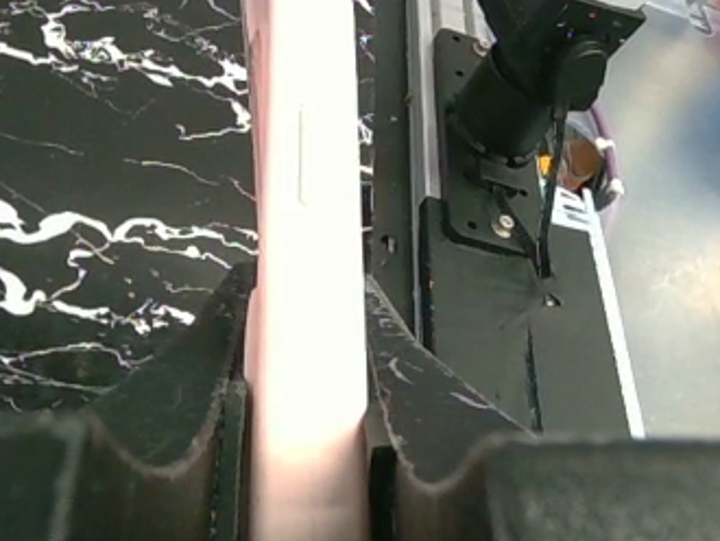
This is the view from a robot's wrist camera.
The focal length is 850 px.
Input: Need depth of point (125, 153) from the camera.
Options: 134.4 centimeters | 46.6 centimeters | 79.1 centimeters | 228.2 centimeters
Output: 46.6 centimeters
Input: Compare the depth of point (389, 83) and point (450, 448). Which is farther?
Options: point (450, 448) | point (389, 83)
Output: point (389, 83)
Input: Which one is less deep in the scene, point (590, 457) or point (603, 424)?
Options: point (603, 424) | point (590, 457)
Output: point (590, 457)
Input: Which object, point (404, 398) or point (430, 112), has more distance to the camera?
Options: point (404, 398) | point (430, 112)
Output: point (430, 112)
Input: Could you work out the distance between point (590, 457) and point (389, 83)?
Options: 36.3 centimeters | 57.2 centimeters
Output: 57.2 centimeters
